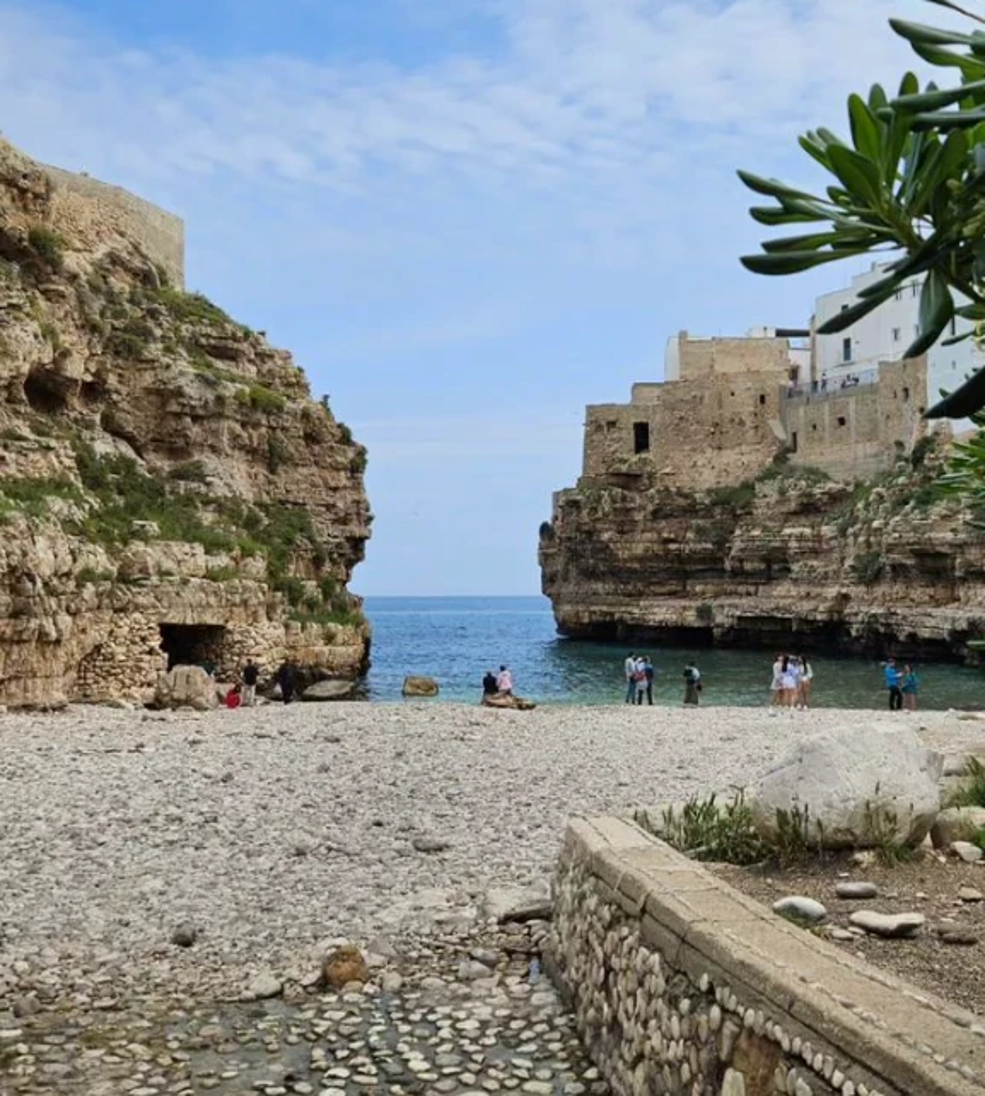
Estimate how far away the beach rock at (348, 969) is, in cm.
712.9
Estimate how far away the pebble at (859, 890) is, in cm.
650.4
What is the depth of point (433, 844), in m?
10.312
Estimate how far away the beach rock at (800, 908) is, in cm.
604.3
